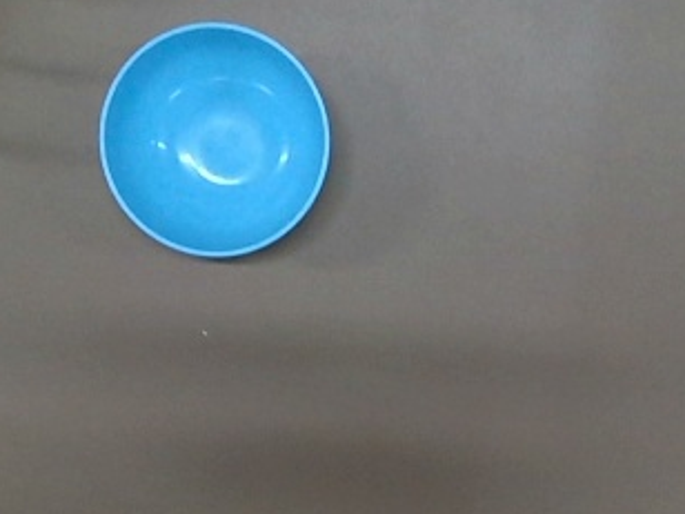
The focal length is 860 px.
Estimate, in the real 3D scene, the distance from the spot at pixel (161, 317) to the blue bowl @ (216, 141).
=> 0.122 m
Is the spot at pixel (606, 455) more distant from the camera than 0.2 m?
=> yes
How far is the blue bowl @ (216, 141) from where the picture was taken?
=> 0.543 m
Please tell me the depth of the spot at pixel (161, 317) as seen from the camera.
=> 0.568 m
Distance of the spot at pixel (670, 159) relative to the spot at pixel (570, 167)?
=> 0.064 m
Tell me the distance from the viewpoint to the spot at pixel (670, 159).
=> 0.544 m
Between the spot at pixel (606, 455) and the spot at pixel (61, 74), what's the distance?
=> 0.433 m
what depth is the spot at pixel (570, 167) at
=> 0.548 m
